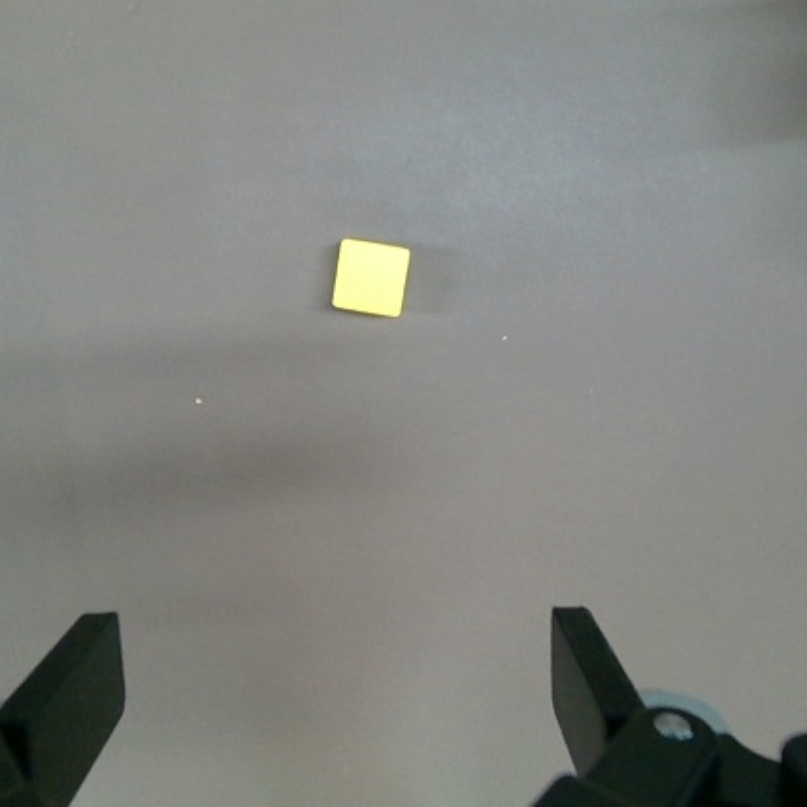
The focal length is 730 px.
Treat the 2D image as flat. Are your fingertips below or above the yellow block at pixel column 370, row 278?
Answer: In the 2D image, the fingertips are below the yellow block at pixel column 370, row 278.
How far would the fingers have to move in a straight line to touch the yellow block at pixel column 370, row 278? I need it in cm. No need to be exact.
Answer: I estimate 38 cm.
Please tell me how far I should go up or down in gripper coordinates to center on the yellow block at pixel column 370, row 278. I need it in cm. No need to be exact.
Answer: Go 7 cm up.
